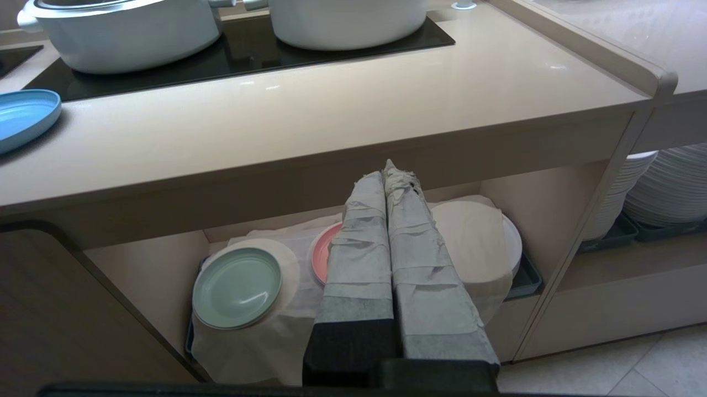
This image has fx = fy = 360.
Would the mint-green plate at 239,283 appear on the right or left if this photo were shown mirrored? Right.
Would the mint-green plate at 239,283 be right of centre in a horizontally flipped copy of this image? Yes.
